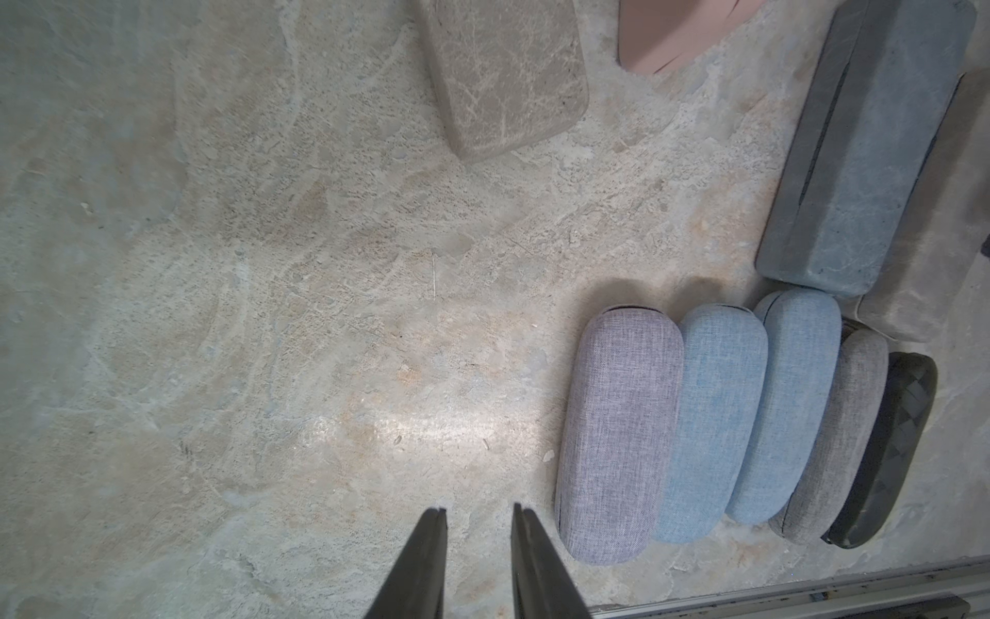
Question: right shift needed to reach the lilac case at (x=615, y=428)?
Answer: yes

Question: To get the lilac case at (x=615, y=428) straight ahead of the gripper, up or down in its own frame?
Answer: down

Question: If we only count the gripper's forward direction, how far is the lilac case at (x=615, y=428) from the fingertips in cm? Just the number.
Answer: 9.3

